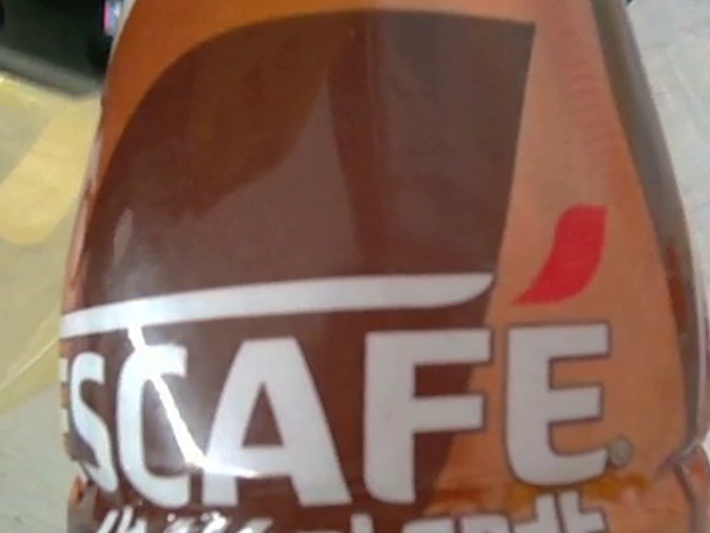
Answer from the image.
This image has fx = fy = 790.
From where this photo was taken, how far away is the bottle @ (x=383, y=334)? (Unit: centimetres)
The bottle @ (x=383, y=334) sits about 5.2 cm away.

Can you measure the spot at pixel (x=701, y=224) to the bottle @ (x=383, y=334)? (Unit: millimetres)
That's roughly 449 mm.

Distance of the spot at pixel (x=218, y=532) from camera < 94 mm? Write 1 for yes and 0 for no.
1

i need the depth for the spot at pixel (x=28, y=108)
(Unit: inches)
Roughly 13.5 in.

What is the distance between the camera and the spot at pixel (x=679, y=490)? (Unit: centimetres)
Somewhere near 5.8 cm.

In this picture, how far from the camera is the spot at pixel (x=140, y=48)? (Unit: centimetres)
6.4 cm.

